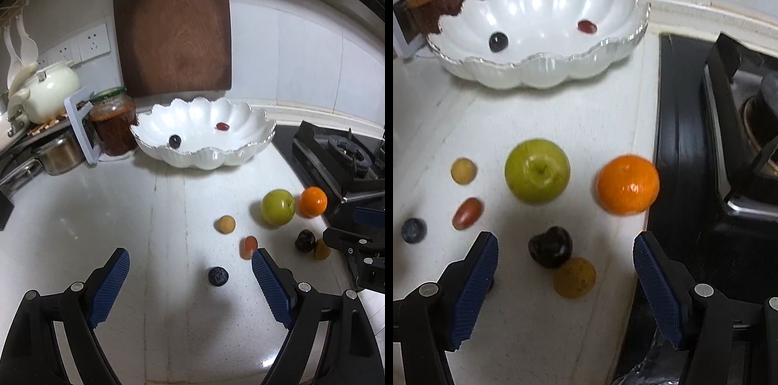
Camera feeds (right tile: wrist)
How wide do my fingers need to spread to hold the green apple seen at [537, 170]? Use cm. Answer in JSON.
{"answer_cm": 4.6}
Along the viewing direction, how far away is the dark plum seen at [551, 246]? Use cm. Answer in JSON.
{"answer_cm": 16.8}
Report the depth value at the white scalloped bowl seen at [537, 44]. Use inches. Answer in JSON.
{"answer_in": 14.1}
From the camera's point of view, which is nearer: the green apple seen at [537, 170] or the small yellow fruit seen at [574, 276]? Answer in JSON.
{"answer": "small yellow fruit"}
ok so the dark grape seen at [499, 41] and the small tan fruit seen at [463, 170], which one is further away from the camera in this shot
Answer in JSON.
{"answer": "dark grape"}
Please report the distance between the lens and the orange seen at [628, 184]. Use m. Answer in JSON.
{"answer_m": 0.177}
